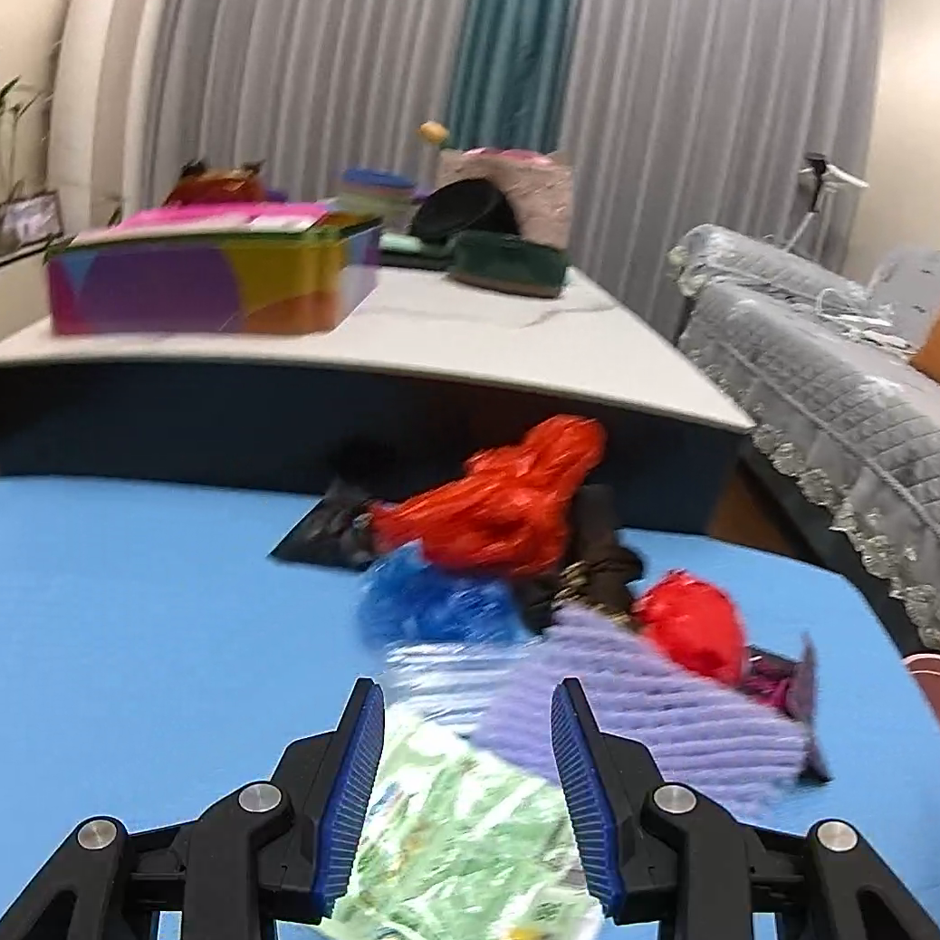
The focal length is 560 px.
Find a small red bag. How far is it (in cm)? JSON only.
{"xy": [497, 521], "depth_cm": 27.3}
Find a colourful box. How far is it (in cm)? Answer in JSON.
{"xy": [245, 267], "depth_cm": 30.5}
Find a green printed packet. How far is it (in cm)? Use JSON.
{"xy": [467, 900], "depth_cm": 17.5}
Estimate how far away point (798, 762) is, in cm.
21.1
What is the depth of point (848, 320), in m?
1.311
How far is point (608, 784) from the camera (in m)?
0.083
